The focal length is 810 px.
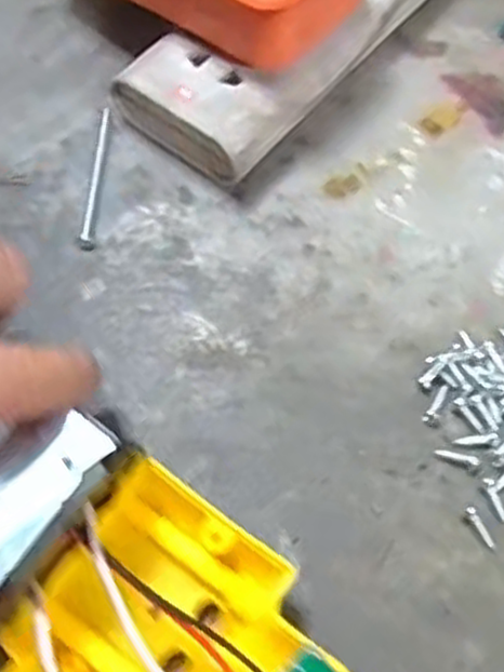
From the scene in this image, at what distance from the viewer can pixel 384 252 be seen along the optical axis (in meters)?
0.293

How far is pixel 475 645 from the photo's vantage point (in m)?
0.240

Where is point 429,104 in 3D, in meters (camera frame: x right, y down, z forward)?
(0.072, -0.094, 0.322)

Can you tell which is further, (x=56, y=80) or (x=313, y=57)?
(x=56, y=80)

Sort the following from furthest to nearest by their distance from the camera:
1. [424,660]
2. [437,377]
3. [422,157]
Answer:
[422,157] > [437,377] > [424,660]

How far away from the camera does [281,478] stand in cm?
25.9

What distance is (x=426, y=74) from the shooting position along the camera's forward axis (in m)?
0.328

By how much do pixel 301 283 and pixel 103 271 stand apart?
0.071 metres

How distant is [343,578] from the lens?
246mm

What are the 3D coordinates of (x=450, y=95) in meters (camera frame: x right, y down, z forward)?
(0.081, -0.098, 0.323)

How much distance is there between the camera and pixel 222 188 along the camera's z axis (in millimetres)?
303

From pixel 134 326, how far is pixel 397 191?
11.1cm

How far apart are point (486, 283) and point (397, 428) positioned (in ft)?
0.212

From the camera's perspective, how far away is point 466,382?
26.6cm

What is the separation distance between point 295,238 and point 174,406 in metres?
0.077

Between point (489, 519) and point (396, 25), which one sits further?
point (396, 25)

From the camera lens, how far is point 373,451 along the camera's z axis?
26.3 centimetres

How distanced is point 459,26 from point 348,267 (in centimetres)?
13.1

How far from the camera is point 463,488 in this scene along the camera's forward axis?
0.841 ft

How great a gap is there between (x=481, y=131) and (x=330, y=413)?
0.134 m

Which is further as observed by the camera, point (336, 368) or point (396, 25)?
point (396, 25)

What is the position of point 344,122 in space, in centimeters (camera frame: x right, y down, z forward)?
(3.7, -8.5, 31.7)

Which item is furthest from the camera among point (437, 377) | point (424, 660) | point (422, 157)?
point (422, 157)
